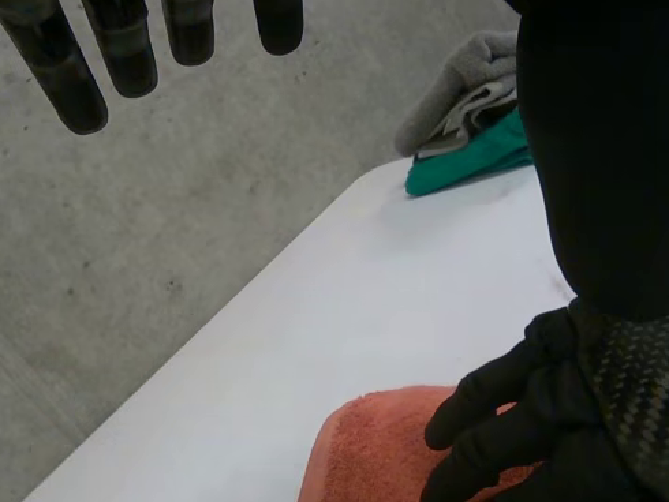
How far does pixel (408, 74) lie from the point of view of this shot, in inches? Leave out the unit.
44.9
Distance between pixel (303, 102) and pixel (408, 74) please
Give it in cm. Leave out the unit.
31.6
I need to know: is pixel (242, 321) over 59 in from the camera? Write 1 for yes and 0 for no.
0
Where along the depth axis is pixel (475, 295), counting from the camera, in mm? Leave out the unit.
443
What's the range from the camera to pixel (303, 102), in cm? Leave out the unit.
93.3
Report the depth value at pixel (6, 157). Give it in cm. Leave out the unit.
60.5
